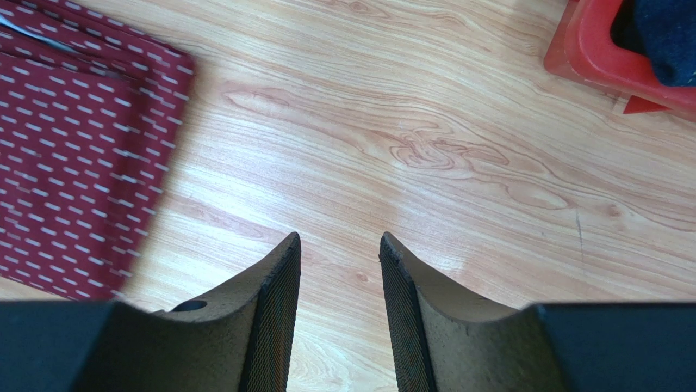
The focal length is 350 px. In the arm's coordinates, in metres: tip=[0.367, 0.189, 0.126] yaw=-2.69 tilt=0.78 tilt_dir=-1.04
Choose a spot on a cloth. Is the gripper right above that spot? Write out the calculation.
Cloth: pixel (93, 97)
Spot straight below the gripper: (355, 202)
Offset right in the picture ≈ -0.186 m
Offset up in the picture ≈ 0.077 m
Picture right, in the arm's axes = (cos(yaw), sin(yaw)) = (cos(-2.69), sin(-2.69)) = (-0.900, -0.436)
Picture up, in the arm's axes = (-sin(yaw), cos(yaw)) = (0.436, -0.900)
Move = offset right · picture right + offset up · picture up = -0.186 · (-0.900, -0.436) + 0.077 · (0.436, -0.900) = (0.201, 0.012) m
Target = tip + move = (0.367, 0.189) + (0.201, 0.012) = (0.568, 0.201) m
Distance to move = √(0.201² + 0.012²) = 0.201 m
Lined up (within 0.02 m)? 0.201 ≥ 0.02, so no
